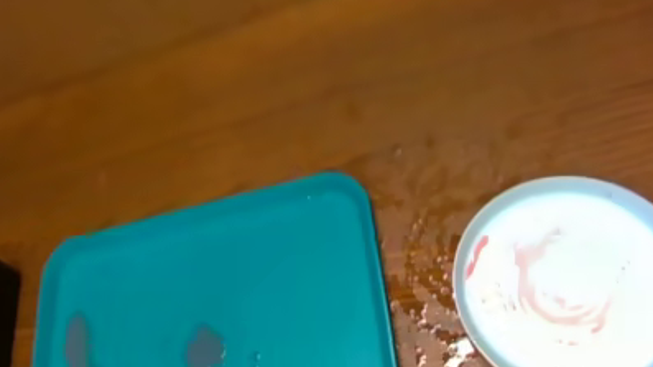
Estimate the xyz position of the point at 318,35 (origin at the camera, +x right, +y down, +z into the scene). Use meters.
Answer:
(-0.011, -0.184, 0.679)

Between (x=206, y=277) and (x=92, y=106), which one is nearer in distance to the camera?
(x=206, y=277)

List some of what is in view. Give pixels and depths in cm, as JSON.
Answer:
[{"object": "pale round plate", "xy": [579, 285], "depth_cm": 45.3}]

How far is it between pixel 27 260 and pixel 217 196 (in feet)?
0.923

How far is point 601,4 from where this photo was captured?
578mm

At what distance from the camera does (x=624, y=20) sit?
561 mm

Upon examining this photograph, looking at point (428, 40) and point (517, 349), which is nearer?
point (517, 349)

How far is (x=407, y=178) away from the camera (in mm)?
557

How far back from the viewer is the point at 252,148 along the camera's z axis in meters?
0.633

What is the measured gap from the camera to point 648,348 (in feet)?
1.380

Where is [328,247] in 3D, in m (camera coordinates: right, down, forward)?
(0.001, 0.066, 0.546)

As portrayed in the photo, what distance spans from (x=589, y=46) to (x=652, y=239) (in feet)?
0.698

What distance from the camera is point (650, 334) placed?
1.391 feet

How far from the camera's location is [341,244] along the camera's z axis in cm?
54.2

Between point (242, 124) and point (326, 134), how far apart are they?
113mm

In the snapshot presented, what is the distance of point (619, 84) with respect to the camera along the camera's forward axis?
53.2 centimetres

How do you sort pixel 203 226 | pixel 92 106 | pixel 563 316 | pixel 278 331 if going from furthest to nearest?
pixel 92 106 → pixel 203 226 → pixel 278 331 → pixel 563 316
